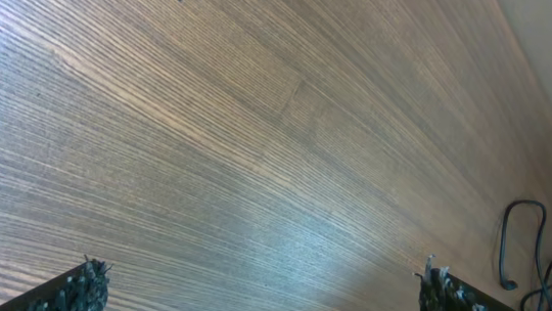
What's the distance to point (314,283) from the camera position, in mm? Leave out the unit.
338
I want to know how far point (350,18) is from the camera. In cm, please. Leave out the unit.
32.6
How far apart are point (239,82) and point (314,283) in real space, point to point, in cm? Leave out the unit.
21.4
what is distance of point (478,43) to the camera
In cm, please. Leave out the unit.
45.5
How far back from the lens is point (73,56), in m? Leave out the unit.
0.205
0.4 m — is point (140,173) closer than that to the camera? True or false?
True.
